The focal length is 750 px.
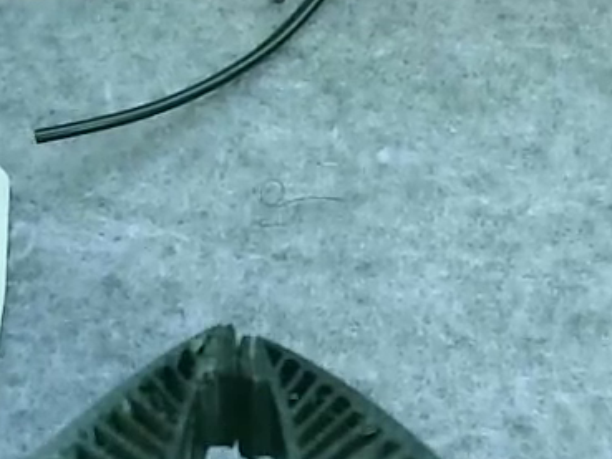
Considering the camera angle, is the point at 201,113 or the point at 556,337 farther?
the point at 201,113

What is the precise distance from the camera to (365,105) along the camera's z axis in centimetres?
20.1

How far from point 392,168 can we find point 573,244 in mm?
48

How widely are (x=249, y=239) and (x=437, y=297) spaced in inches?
1.88

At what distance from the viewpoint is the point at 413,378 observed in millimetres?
171

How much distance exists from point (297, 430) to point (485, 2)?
0.16 meters

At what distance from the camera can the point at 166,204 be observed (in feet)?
0.62

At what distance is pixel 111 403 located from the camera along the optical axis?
105 mm

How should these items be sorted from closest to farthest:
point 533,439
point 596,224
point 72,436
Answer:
point 72,436 → point 533,439 → point 596,224

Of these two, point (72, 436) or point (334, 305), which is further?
point (334, 305)

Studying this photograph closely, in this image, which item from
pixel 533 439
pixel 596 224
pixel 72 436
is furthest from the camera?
pixel 596 224

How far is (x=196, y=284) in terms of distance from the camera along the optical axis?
0.591ft

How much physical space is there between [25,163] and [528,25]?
143 millimetres

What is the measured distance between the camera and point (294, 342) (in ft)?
0.57

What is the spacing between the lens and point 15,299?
17.9 centimetres

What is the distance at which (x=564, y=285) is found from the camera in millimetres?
179

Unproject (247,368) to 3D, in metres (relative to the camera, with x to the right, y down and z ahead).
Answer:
(-0.009, 0.021, 0.115)

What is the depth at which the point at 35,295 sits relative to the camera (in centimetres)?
17.9

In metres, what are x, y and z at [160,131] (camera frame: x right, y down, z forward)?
(-0.039, -0.026, 0.198)

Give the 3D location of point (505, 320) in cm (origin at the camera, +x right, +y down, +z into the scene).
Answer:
(4.7, 2.1, 17.6)

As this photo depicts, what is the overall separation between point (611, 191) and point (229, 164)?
0.10m

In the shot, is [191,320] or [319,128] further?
[319,128]
